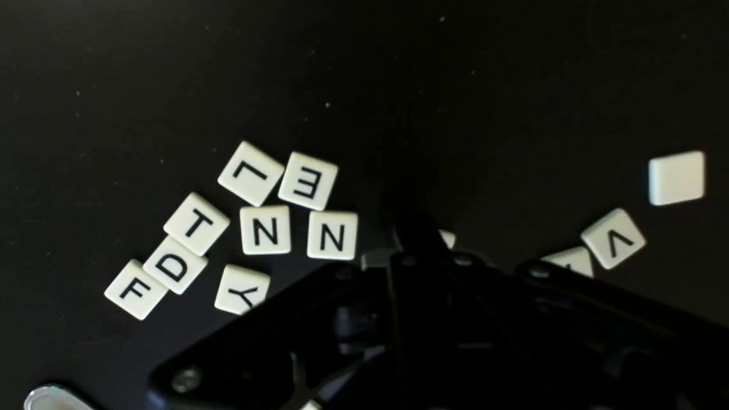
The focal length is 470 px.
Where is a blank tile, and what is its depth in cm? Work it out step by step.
Location: (677, 178)
Opposite edges: (648, 182), (705, 174)
Size in pixels = √((705 − 648)² + (182 − 174)²) = 58 px
True size ≈ 2.1 cm
Depth = focal length × true size / size in pixels = 470 × 2.1 / 58 = 17.0 cm
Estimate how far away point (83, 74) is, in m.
0.163
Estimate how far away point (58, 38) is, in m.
0.160
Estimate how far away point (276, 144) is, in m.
0.171
